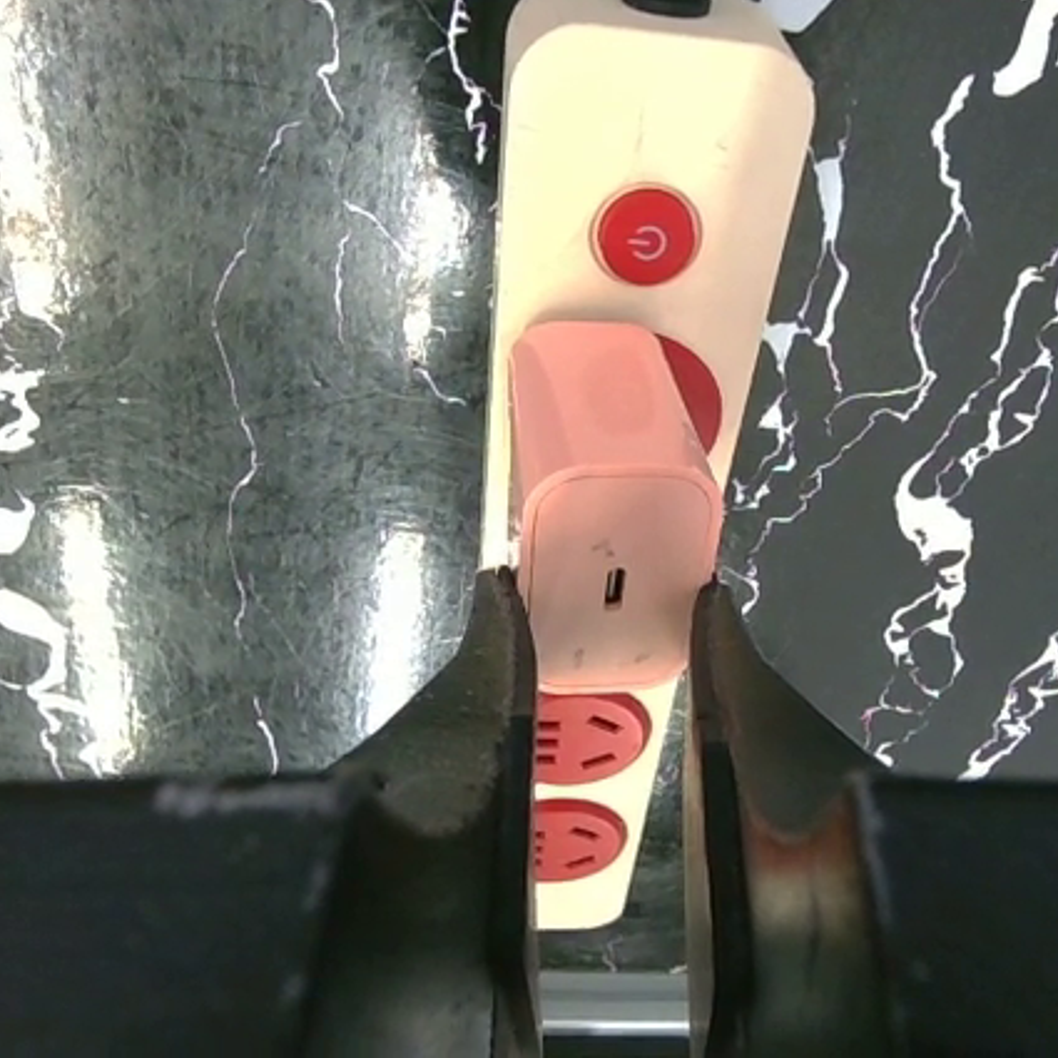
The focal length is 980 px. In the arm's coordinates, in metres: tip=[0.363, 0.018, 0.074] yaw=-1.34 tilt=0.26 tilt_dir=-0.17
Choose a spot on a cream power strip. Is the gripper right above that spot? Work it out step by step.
Cream power strip: at (653, 130)
Going straight down, the gripper lands at: (620, 598)
Error right in the picture ≈ 0.009 m
Error up in the picture ≈ 0.061 m
Picture right, in the arm's axes = (cos(yaw), sin(yaw)) = (cos(-1.34), sin(-1.34)) = (0.229, -0.973)
Picture up, in the arm's axes = (-sin(yaw), cos(yaw)) = (0.973, 0.229)
Move = error right × picture right + error up × picture up = 0.009 × (0.229, -0.973) + 0.061 × (0.973, 0.229) = (0.061, 0.005) m
Goal = tip + move = (0.363, 0.018) + (0.061, 0.005) = (0.424, 0.023) m
Distance to move = √(0.061² + 0.005²) = 0.061 m
Lined up (within 0.02 m)? 0.061 ≥ 0.02, so no
